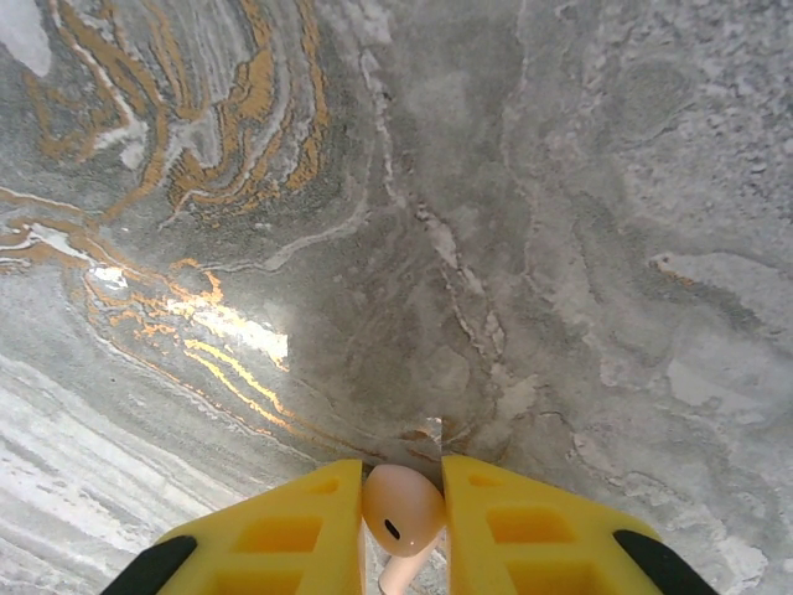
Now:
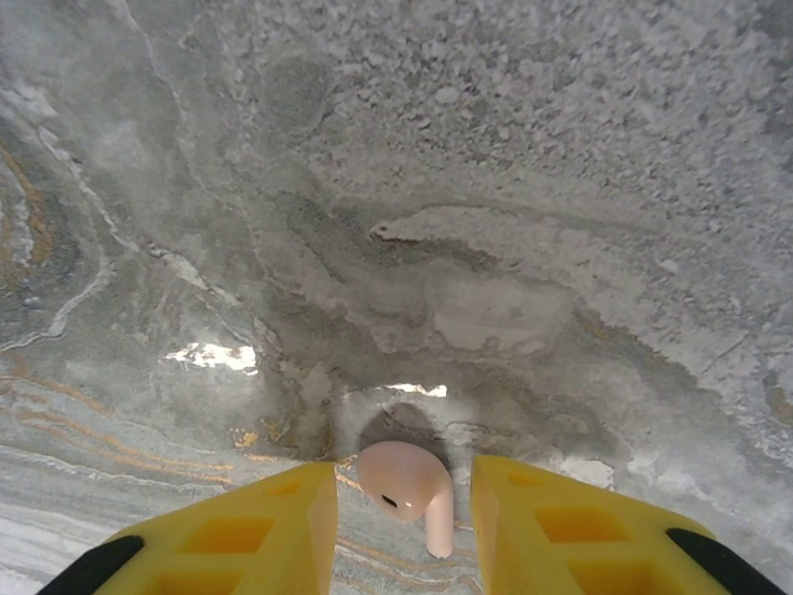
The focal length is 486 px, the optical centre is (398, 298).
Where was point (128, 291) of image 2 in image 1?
[371, 246]
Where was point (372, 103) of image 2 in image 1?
[718, 132]
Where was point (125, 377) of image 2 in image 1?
[322, 334]
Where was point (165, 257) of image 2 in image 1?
[429, 222]
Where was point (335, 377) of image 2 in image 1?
[541, 394]
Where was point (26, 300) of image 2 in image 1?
[257, 224]
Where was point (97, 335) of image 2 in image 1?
[314, 282]
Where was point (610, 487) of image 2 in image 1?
[755, 579]
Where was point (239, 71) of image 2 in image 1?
[603, 57]
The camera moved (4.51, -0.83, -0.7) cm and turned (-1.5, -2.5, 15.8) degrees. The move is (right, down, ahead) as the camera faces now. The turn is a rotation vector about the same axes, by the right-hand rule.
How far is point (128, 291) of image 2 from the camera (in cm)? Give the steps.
In image 1: (371, 246)
Lens distortion: small
Corrected for the turn = (371, 246) rotated by (1.5, 2.5, -15.8) degrees = (377, 240)
Shift in x = 377 - 128 = 249 px
Pixels from centre = 377 - 398 = -21 px
Depth = (focal length * move right - pixels from centre * move ahead) / shift = (486 * 4.51 - (-21) * (-0.7)) / 249 = (2191.86 - 14.7) / 249 = 2177.16 / 249 = 8.7 cm
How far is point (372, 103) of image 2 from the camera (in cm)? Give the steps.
In image 1: (718, 132)
Lens distortion: small
Corrected for the turn = (718, 132) rotated by (1.5, 2.5, -15.8) degrees = (691, 25)
Shift in x = 691 - 372 = 319 px
Pixels from centre = 691 - 398 = 293 px
Depth = (focal length * move right - pixels from centre * move ahead) / shift = (486 * 4.51 - 293 * (-0.7)) / 319 = (2191.86 - (-205.1)) / 319 = 2396.96 / 319 = 7.5 cm
